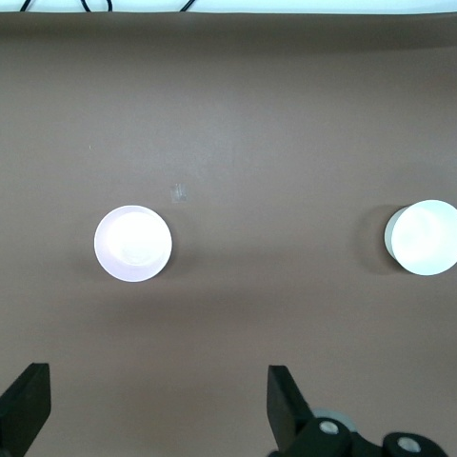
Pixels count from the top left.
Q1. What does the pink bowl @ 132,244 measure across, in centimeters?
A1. roughly 12.4cm

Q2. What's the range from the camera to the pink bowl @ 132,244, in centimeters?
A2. roughly 60.7cm

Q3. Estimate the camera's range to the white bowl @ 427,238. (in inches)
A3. roughly 23.5in

